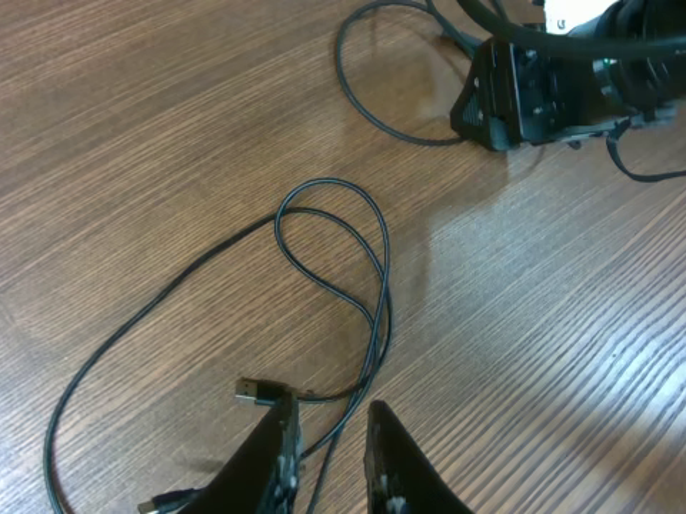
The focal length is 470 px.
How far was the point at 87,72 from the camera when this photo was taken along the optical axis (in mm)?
300

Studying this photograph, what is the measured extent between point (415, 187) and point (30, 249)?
0.253 meters

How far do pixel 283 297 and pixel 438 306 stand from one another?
0.357 feet

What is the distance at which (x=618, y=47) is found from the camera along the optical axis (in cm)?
20.1

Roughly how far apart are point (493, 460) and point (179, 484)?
20.3cm

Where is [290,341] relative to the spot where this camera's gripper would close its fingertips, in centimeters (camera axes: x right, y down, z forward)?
(-3.1, 2.0, 20.1)

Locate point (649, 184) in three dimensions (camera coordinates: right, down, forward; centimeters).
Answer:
(26.5, -6.2, 40.1)

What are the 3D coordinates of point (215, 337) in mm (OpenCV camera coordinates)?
(-79, 50, 285)

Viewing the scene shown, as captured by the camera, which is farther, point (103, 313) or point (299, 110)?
point (299, 110)

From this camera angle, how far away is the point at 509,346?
1.097ft

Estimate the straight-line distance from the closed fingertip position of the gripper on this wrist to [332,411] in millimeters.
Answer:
209

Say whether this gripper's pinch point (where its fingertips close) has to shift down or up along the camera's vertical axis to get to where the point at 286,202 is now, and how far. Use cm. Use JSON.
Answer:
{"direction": "up", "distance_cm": 7.1}

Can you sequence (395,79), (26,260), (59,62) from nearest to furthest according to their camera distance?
(26,260) → (59,62) → (395,79)

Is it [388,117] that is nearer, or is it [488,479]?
[488,479]

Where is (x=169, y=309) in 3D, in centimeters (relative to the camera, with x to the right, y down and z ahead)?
(-10.6, 3.2, 28.2)

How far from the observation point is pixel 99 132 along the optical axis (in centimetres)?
29.4

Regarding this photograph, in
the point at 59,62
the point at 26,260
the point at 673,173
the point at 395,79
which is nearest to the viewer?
the point at 26,260

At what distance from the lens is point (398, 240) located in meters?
0.330

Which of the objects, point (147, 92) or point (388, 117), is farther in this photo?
point (388, 117)

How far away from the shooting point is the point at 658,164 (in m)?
0.409

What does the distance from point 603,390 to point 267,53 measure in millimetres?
353

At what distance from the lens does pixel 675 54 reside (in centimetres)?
19.4

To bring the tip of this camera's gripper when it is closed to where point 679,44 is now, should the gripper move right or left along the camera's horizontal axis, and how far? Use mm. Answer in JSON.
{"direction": "right", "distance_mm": 135}

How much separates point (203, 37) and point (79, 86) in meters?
0.090

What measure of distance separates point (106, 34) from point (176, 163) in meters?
0.102

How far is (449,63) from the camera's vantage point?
37.5cm

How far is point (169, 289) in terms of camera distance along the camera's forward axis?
0.915ft
